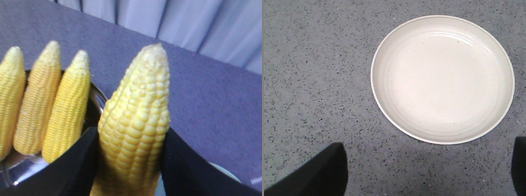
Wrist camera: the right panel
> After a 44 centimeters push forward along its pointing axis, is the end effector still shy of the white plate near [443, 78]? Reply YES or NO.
NO
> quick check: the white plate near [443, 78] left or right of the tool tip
right
